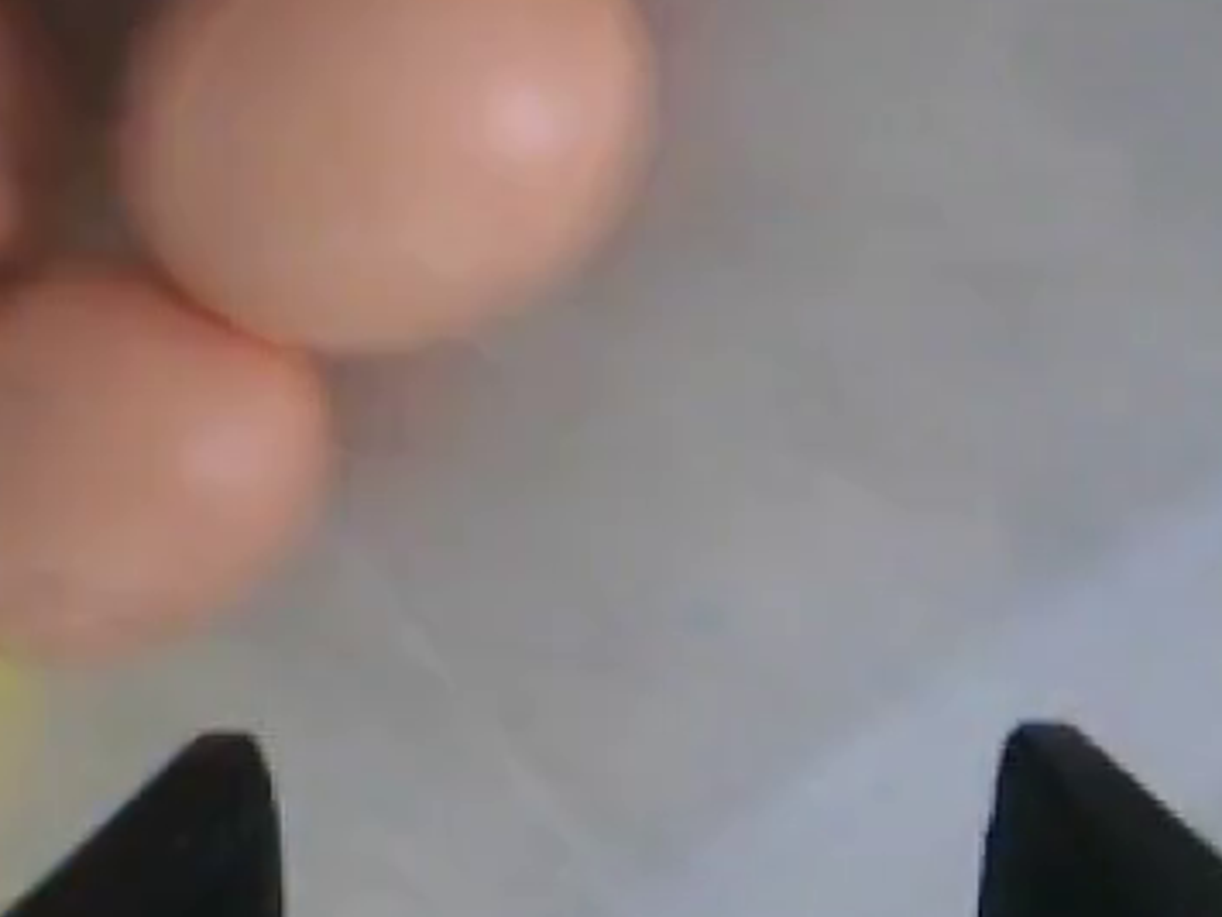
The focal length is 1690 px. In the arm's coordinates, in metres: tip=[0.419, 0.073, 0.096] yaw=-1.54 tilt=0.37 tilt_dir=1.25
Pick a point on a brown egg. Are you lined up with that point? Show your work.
Brown egg: pixel (386, 128)
Spot straight below the gripper: (878, 502)
Gap right in the image ≈ -0.044 m
Gap up in the image ≈ 0.045 m
Image right, in the arm's axes = (cos(yaw), sin(yaw)) = (cos(-1.54), sin(-1.54)) = (0.031, -1.000)
Image up, in the arm's axes = (-sin(yaw), cos(yaw)) = (1.000, 0.031)
Move = gap right × image right + gap up × image up = -0.044 × (0.031, -1.000) + 0.045 × (1.000, 0.031) = (0.044, 0.045) m
New position = tip + move = (0.419, 0.073) + (0.044, 0.045) = (0.463, 0.118) m
Distance to move = √(0.044² + 0.045²) = 0.063 m
Lined up (within 0.02 m)? 0.063 ≥ 0.02, so no
